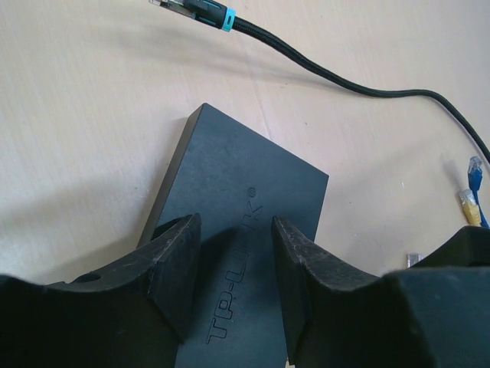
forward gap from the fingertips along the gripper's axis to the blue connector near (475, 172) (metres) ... 0.150
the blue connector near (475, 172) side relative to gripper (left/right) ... right
